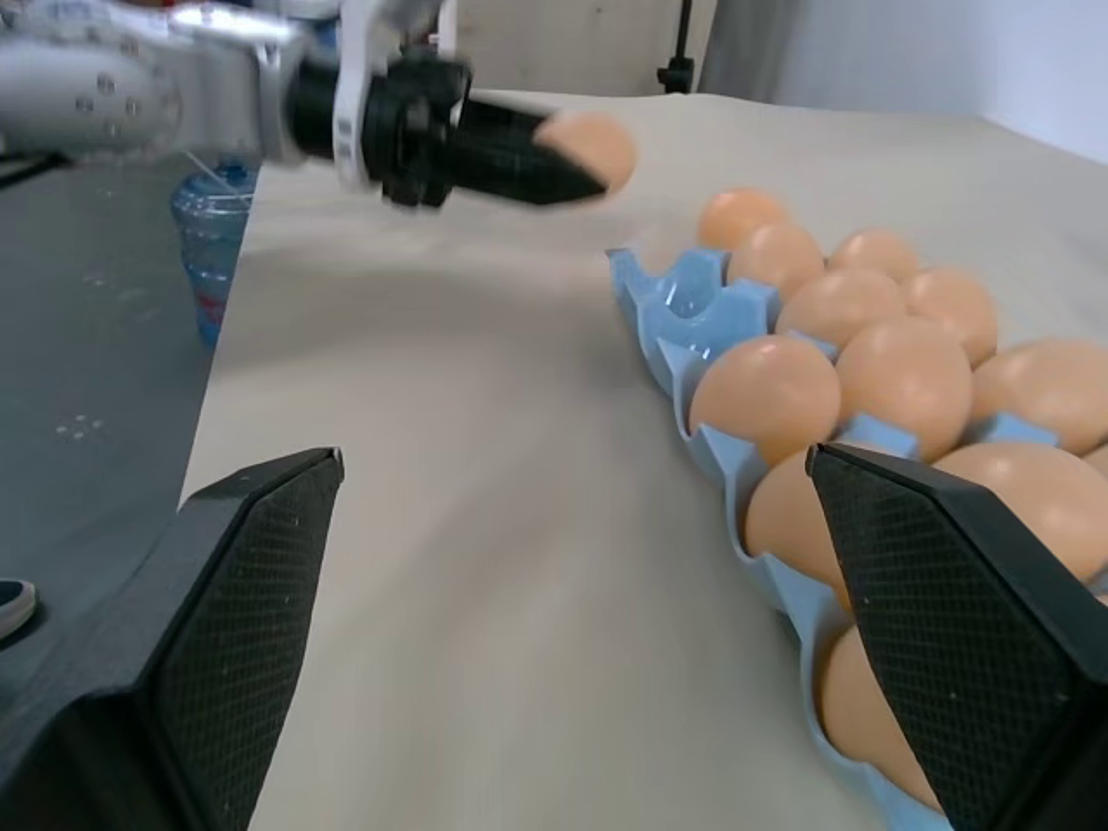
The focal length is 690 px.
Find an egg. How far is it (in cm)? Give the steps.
Pixel: (767, 390)
Edges: (708, 369), (835, 423)
Span in the image = sqrt((835 - 708)^2 + (423 - 369)^2) = 138 px
Real span: about 4.1 cm
Depth = focal length * real span / span in the image = 690 * 4.1 / 138 = 20.5 cm
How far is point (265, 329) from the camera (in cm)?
27.7
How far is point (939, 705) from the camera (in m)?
0.072
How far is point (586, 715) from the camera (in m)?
0.160
